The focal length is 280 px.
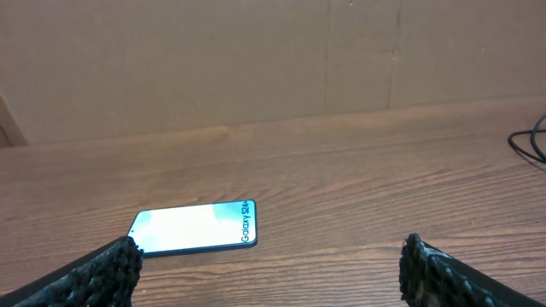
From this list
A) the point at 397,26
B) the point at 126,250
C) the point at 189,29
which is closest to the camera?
the point at 126,250

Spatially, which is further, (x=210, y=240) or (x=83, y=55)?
(x=83, y=55)

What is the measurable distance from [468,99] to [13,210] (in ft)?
2.949

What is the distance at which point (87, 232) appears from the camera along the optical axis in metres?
0.358

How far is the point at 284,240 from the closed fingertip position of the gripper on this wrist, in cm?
23.6

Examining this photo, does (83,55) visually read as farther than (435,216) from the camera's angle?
Yes

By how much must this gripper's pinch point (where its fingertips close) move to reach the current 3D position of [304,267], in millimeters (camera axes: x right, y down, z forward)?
(33, 84, 192)

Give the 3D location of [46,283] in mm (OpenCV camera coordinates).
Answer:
(-52, 29, 62)

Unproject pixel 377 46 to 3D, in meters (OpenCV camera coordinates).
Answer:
(0.212, -0.220, 0.565)

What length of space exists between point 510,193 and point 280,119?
41.5 centimetres

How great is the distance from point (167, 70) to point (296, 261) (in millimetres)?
447

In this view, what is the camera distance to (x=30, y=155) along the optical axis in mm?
574

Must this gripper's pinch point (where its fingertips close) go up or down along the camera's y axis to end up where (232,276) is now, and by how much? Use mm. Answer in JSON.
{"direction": "down", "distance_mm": 93}

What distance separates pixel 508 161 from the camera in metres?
0.417

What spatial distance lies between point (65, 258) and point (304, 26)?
0.525 meters

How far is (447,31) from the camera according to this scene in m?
0.564

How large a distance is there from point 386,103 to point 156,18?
505 mm

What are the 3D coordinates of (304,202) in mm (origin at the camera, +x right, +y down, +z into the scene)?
(42, 66, 375)

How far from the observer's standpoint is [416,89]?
2.028 feet

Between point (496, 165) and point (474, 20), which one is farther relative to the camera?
point (474, 20)

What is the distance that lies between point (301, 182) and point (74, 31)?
49.8cm

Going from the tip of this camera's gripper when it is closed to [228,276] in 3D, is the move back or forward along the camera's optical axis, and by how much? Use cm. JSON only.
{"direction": "forward", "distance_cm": 19.0}

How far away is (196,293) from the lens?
0.888 ft

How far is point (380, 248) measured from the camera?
0.299 m

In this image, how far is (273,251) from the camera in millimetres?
308

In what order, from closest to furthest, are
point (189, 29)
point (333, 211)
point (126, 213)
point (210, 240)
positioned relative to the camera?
point (210, 240) → point (333, 211) → point (126, 213) → point (189, 29)

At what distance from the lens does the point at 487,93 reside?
0.641 meters
